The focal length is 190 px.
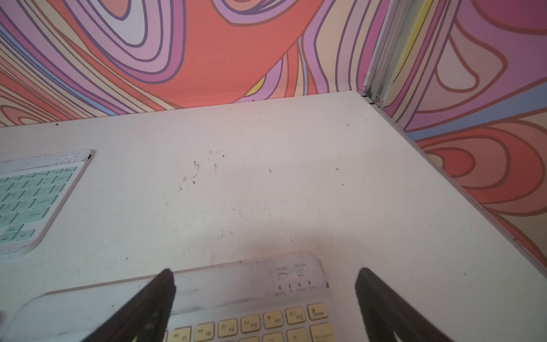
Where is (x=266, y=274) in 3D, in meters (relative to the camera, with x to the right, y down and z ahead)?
(0.001, 0.083, 0.163)

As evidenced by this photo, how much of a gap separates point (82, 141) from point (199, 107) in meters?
0.19

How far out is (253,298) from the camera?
0.15 m

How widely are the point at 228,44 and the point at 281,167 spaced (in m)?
0.24

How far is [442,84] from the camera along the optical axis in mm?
280

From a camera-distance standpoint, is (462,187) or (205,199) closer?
(205,199)

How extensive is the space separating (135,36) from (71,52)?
0.12 meters

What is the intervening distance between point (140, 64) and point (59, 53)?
12.7 cm

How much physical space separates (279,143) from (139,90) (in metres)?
0.30

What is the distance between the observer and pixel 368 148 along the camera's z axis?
0.915ft

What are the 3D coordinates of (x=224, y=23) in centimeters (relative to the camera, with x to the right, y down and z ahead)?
(-6.7, -23.2, 32.4)

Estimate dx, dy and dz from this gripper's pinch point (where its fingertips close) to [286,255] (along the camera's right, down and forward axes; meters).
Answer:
(0.019, 0.021, 0.079)

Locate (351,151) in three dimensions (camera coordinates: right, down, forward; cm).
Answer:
(12.4, -2.5, 27.3)

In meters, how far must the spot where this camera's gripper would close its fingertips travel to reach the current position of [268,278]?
0.07

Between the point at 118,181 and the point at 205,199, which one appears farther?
the point at 118,181

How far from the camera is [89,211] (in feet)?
0.70

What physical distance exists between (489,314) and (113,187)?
14.84 inches

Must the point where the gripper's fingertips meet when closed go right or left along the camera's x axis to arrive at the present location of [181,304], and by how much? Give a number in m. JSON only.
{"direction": "left", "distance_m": 0.066}

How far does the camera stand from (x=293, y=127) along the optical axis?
32.0 cm

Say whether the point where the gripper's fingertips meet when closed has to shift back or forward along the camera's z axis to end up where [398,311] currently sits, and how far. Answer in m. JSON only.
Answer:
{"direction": "back", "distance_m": 0.026}

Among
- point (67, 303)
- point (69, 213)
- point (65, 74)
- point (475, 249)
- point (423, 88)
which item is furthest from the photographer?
point (65, 74)

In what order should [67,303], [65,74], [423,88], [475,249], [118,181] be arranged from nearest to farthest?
[67,303], [475,249], [118,181], [423,88], [65,74]

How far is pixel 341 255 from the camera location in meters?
0.17

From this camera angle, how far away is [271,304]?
0.15 m

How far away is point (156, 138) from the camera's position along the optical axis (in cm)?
30.7

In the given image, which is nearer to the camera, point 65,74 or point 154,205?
point 154,205

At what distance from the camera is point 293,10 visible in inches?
12.69
